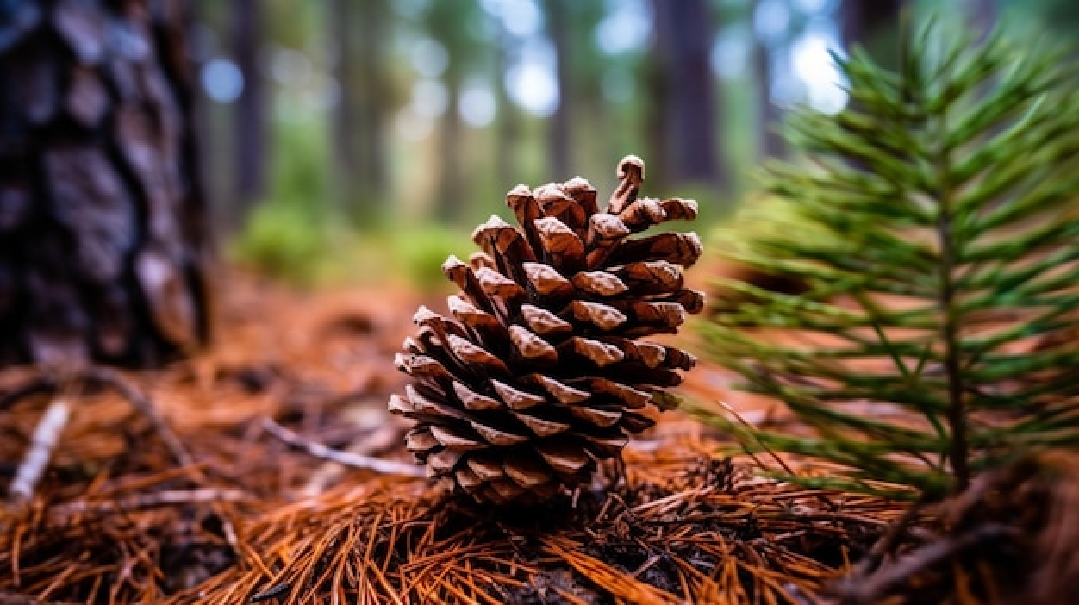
(1) Am I right that the pine cone at (548, 342) is wider than 84 mm? Yes or no?
Solution: No.
(2) Report the depth value at the dry twig at (340, 454). Report lengths in mm.
Solution: 248 mm.
(3) What's the actual width across the dry twig at (340, 454)? Report lengths in mm.
Solution: 4 mm.
(4) In this picture, how far from the camera is the pine cone at (548, 342)? Report lengths in mm.
Solution: 182 mm.
